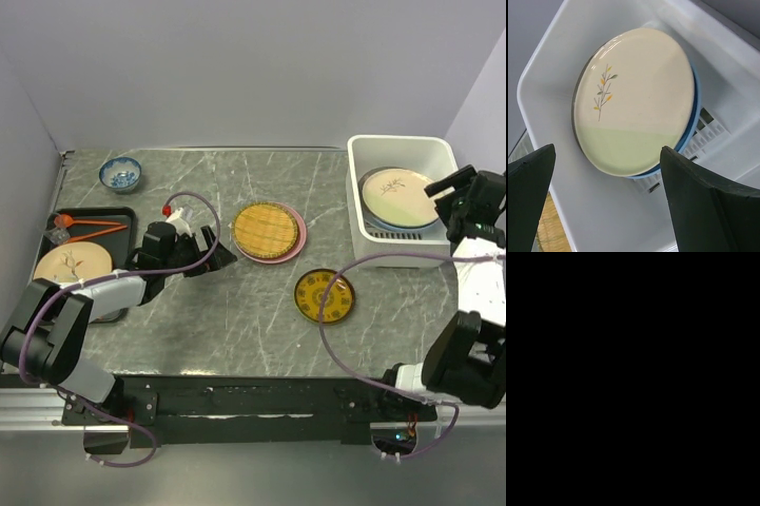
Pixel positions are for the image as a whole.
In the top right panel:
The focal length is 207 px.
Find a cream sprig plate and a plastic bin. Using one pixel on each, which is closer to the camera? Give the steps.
Cream sprig plate: at (635, 100), depth ~ 29.0 cm
Plastic bin: at (543, 73), depth ~ 37.4 cm
Compare the depths: 29.0 < 37.4
Closer to the camera: cream sprig plate
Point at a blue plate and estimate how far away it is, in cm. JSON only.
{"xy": [697, 110], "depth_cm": 23.5}
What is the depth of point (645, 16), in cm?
34.6
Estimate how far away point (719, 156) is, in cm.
29.9
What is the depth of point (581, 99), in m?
0.363
